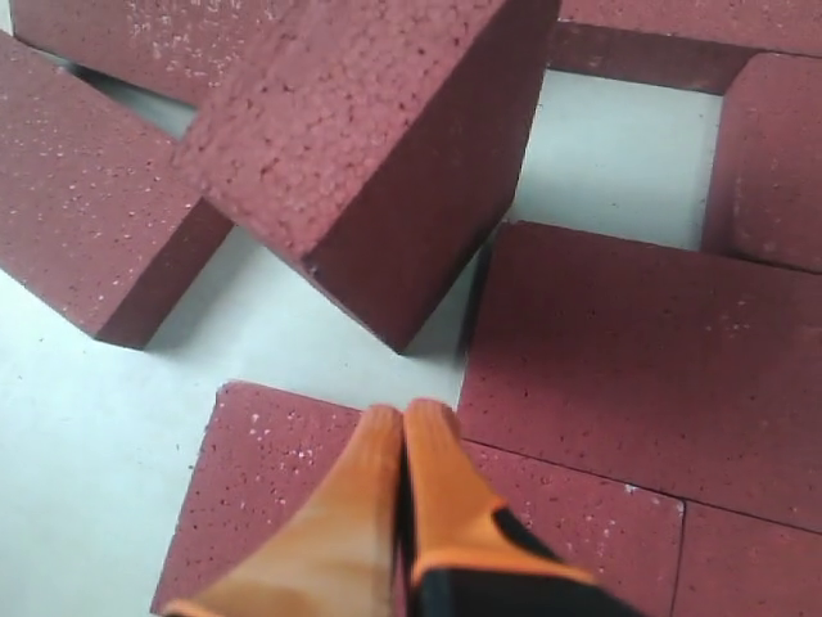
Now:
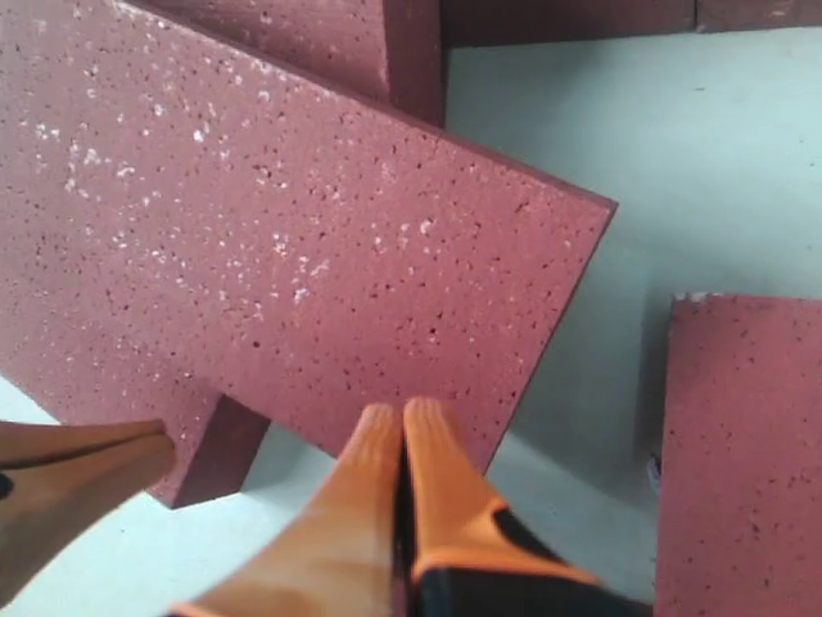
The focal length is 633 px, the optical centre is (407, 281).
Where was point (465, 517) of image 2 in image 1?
on the gripper
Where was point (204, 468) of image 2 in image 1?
[126, 313]
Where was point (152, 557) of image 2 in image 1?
[46, 400]
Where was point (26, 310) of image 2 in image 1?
out of view
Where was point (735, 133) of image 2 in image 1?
[556, 137]
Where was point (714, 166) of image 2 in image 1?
[540, 156]
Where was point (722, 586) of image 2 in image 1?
[502, 399]
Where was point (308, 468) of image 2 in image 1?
[209, 335]
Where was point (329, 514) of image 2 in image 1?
on the gripper
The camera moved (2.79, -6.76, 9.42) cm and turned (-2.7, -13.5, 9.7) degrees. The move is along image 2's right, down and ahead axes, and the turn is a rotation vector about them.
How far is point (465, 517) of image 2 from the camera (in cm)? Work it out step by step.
In image 1: it moves with the camera, so can't triangulate
Depth ≈ 8.0 cm
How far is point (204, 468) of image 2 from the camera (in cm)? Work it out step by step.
In image 1: (126, 313)
Lens distortion: small
Corrected for the turn = (126, 313) rotated by (2.7, 13.5, -9.7) degrees = (296, 313)
Shift in y = 313 - 468 = -155 px
Pixels from centre = 313 - 281 = 32 px
Depth = (focal length · move down - pixels from centre · move ahead) / shift = (633 · (-6.76) - 32 · 9.42) / (-155) = (-4279.08 - 301.44) / (-155) = -4580.52 / (-155) = 29.6 cm
